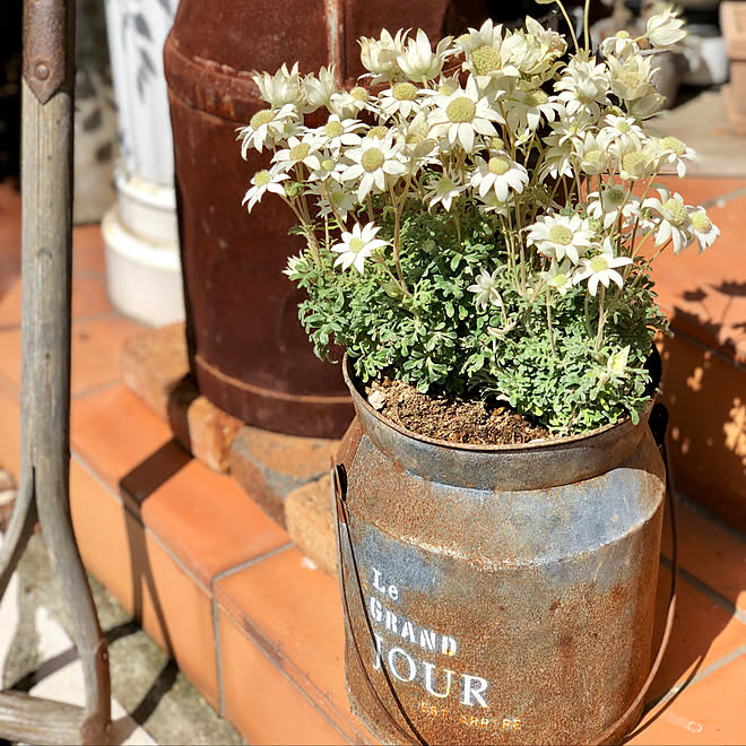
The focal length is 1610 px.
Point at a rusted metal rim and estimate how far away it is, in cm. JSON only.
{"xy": [501, 457], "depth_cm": 97.7}
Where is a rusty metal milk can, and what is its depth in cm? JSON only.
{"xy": [496, 581], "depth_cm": 100.7}
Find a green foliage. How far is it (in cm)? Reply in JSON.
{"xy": [483, 334], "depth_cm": 99.5}
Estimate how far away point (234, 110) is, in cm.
121.9
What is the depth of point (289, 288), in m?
1.284
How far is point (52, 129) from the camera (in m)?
1.235
